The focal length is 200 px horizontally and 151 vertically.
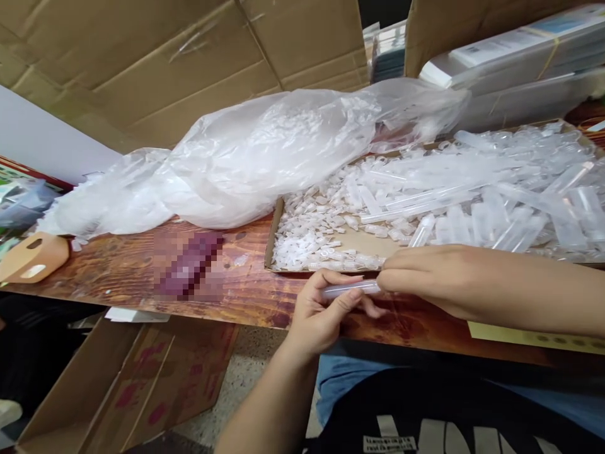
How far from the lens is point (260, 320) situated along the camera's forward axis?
0.972ft

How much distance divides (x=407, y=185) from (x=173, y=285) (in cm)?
48.7

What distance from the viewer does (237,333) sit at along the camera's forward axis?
1004 mm

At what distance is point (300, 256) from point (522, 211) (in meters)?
0.286

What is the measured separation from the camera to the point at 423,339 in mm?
221

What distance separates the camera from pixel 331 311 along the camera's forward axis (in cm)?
20.0

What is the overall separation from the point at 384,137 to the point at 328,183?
17.6cm

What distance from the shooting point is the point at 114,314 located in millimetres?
434

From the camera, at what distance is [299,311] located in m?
0.215

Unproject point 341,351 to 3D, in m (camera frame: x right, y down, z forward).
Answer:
(0.072, 0.302, 0.363)

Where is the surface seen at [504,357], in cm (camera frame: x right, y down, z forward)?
(20.0, 17.1, 19.3)

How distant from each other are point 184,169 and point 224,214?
0.153 meters

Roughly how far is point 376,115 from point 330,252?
23.4cm

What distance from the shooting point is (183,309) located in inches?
14.12

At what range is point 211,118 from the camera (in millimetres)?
249

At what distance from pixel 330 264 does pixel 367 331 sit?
115 mm

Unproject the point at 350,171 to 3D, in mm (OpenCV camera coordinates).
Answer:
(90, -138, 380)

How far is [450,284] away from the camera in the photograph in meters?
0.120
